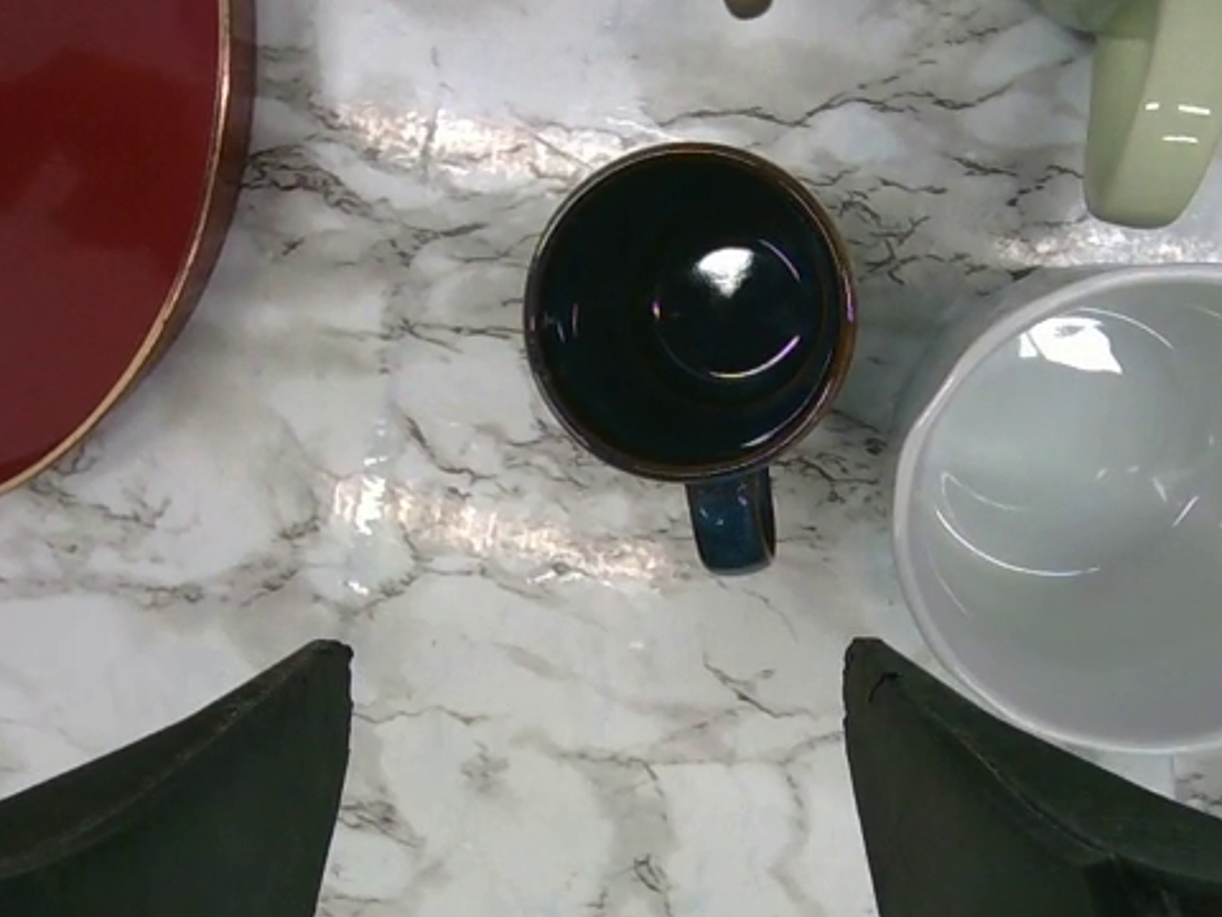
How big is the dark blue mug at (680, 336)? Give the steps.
Physical size: about 6.2 cm
Opposite edges: (628, 469), (753, 156)
Size in the image = sqrt((753 - 628)^2 + (469 - 156)^2) = 337 px
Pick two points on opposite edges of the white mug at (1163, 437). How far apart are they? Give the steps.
Physical size: about 8.6 cm
Opposite edges: (1163, 266), (1163, 750)
Size in the image = 750 - 266 = 484 px
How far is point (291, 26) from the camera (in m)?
0.271
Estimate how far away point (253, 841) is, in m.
0.109
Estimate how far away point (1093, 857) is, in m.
0.070
